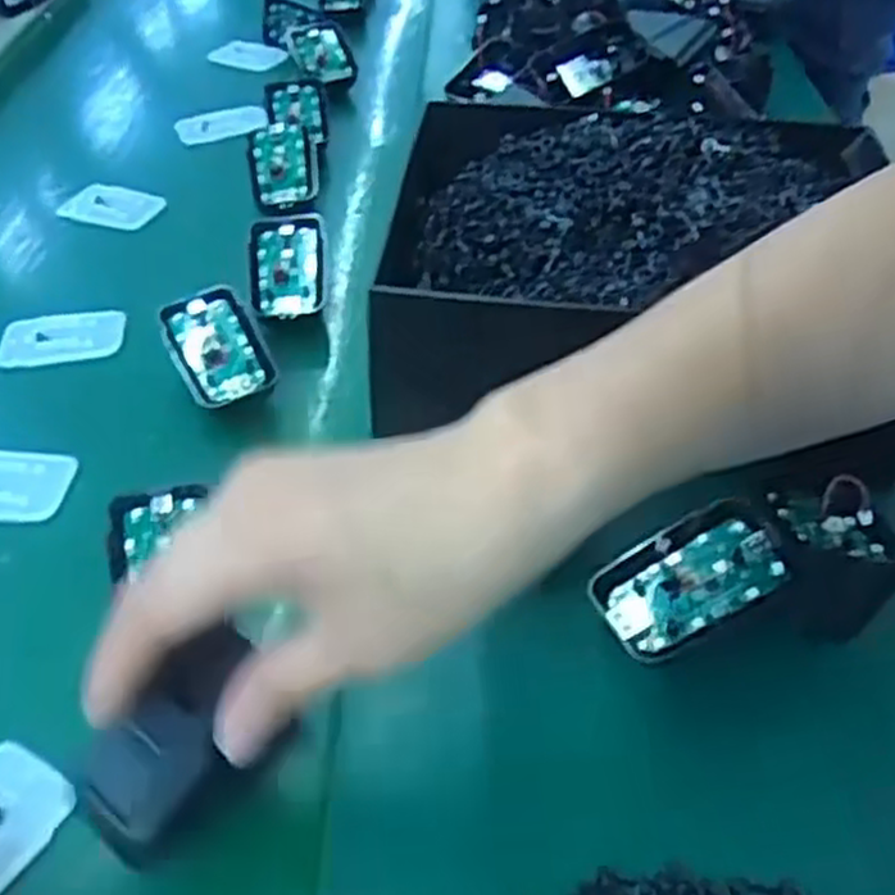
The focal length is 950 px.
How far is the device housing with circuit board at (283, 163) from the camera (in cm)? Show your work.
Edge pixels: (282, 122), (282, 213)
Physical size: about 6.0 cm
Size in pixels = 213 - 122 = 91 px
Distance = focal length * physical size / size in pixels = 950 * 6.0 / 91 = 62.6 cm
